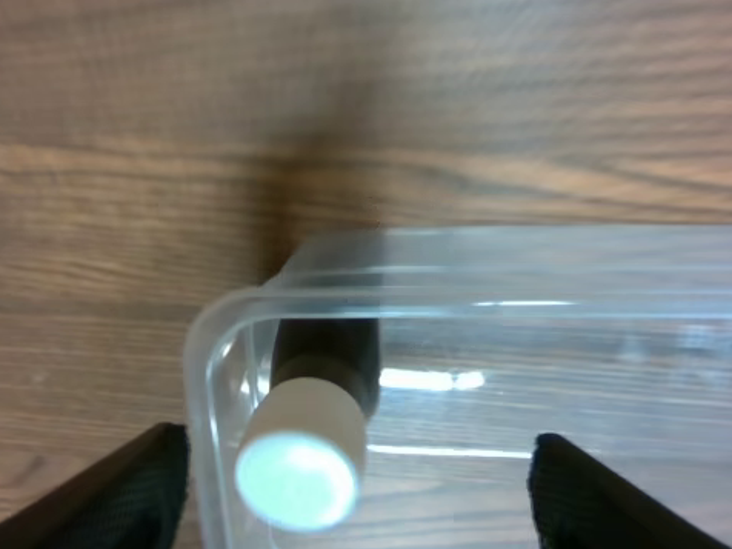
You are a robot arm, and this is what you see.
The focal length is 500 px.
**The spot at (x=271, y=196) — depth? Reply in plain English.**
The spot at (x=271, y=196) is at a depth of 0.206 meters.

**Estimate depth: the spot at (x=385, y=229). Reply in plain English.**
The spot at (x=385, y=229) sits 0.210 meters from the camera.

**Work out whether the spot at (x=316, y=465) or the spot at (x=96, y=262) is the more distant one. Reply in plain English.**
Of the two, the spot at (x=316, y=465) and the spot at (x=96, y=262), the farther is the spot at (x=96, y=262).

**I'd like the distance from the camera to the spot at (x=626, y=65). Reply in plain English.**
The photo places the spot at (x=626, y=65) at a depth of 0.186 meters.

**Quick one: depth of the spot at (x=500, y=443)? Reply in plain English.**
The spot at (x=500, y=443) sits 0.243 meters from the camera.

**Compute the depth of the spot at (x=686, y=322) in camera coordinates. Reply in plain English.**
The scene depth at the spot at (x=686, y=322) is 0.219 meters.

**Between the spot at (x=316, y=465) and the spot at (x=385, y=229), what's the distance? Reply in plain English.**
A straight line from the spot at (x=316, y=465) to the spot at (x=385, y=229) would be 0.119 meters long.

